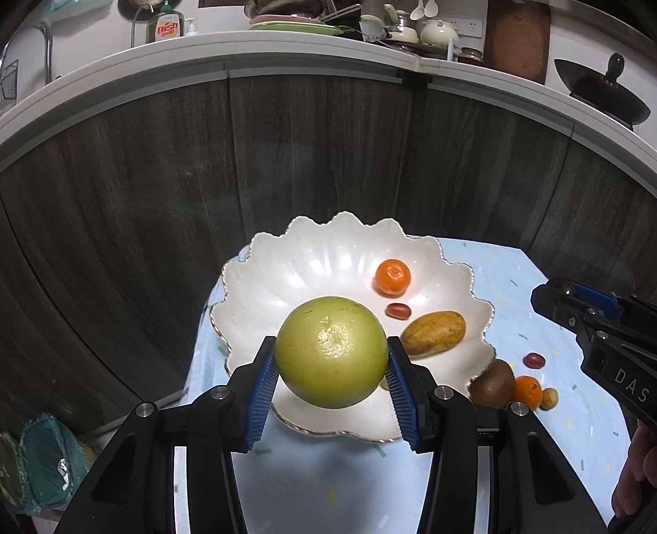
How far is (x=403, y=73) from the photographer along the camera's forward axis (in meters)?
0.481

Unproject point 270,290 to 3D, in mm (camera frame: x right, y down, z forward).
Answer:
(-69, 27, 307)

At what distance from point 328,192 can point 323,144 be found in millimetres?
110

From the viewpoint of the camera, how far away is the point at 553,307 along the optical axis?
117mm

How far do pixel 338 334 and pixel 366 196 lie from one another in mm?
595

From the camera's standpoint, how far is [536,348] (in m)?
0.271

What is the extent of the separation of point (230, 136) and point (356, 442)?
43.5 centimetres

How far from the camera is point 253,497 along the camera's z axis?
0.152 metres

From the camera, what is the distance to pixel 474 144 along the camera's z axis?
0.471 metres

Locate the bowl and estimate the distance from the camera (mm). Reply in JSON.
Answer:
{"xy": [265, 284], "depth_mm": 304}

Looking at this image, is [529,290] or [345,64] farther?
[345,64]

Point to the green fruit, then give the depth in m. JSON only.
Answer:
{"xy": [332, 353], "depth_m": 0.088}

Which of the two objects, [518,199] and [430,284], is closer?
[430,284]

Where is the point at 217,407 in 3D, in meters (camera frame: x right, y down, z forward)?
(-0.033, 0.041, 0.065)

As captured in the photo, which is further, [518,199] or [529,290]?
[518,199]

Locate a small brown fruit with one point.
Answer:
(549, 398)

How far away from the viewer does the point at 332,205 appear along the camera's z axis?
1.920 feet

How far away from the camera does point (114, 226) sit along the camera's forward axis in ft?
1.005

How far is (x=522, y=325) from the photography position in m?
0.304

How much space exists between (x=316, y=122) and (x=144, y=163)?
1.004 feet
